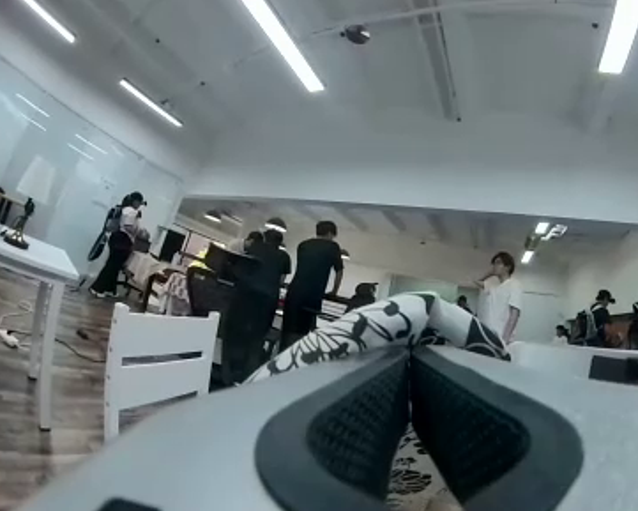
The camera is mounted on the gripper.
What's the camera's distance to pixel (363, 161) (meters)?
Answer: 3.384 m
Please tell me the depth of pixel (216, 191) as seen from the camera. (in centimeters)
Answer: 511.5 cm
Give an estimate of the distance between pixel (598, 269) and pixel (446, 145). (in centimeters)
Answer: 420.8 cm
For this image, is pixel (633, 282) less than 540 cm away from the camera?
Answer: yep
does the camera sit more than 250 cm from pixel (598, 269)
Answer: yep
